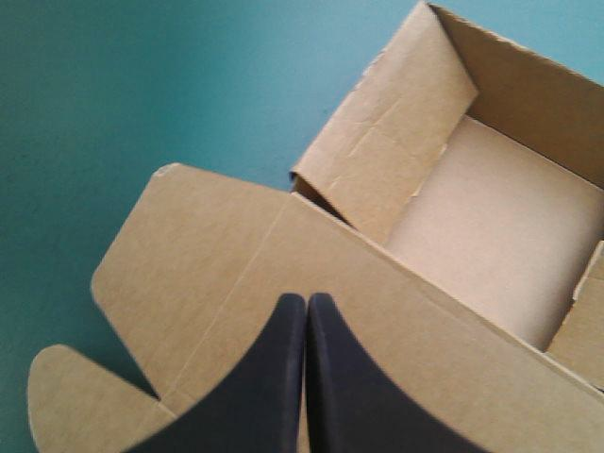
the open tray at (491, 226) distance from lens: 0.42 metres.
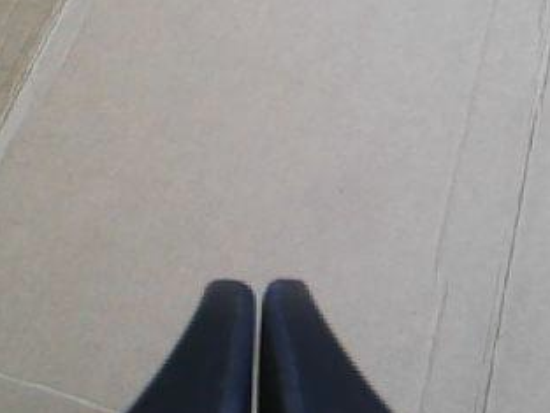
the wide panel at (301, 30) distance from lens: 0.32 metres.
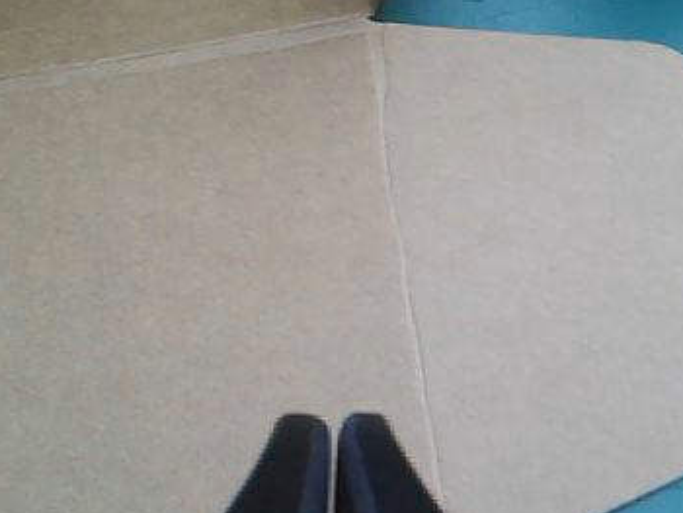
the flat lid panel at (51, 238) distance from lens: 0.29 metres.
